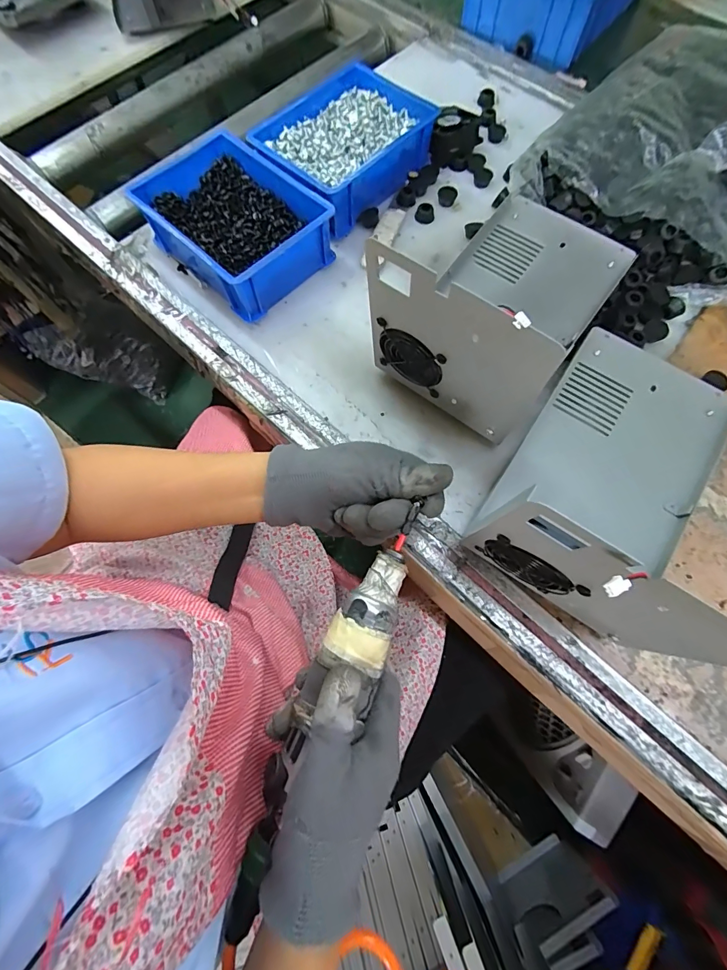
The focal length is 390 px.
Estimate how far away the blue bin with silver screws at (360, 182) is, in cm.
49.3
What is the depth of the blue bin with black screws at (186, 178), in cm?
45.9
